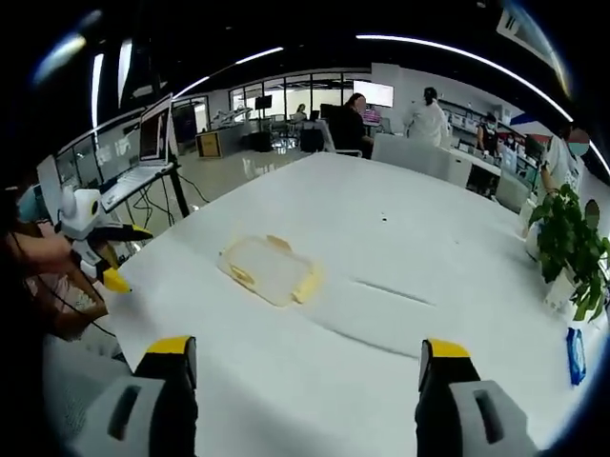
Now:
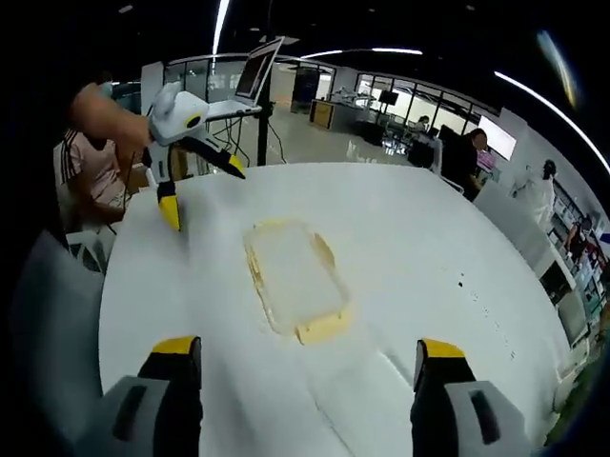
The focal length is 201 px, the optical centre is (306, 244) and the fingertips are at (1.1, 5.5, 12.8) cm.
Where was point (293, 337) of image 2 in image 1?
[292, 303]
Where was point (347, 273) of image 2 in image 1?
[303, 250]
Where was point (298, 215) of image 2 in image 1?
[247, 231]
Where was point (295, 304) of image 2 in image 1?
[280, 283]
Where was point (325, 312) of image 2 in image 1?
[302, 277]
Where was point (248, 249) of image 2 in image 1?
[227, 269]
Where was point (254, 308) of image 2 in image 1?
[255, 301]
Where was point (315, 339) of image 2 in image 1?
[307, 295]
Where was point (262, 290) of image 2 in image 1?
[255, 286]
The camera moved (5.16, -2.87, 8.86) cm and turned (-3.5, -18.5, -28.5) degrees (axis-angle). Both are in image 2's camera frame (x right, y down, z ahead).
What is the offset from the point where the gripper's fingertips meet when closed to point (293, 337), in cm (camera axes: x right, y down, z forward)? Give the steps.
In image 1: (292, 303)
Lens distortion: too large to triangulate
Depth by eye ≈ 20.6 cm
Right of the camera ≈ -1.5 cm
Down from the camera ≈ 10.4 cm
Offset = (right, down, depth) - fingertips = (-1.5, 10.4, 20.6) - (1.1, 5.5, 12.8) = (-2.6, 4.9, 7.8) cm
Between the fingers? no
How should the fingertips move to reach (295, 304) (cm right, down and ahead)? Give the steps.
In image 1: (280, 283)
Lens distortion: small
Corrected for the turn = (280, 283) rotated by (3.5, 18.5, 28.5) degrees = (330, 270)
Disparity in x = 330 - 295 = 35 px
Pixels from centre = 330 - 306 = 24 px
Depth = (focal length * move right - pixels from centre * move ahead) / disparity = (201 * 5.16 - 24 * 8.86) / 35 = (1037.16 - 212.64) / 35 = 824.52 / 35 = 23.6 cm
Right of the camera ≈ -1.3 cm
Down from the camera ≈ 7.3 cm
Offset = (right, down, depth) - fingertips = (-1.3, 7.3, 23.6) - (1.1, 5.5, 12.8) = (-2.4, 1.8, 10.8) cm
Between the fingers? no
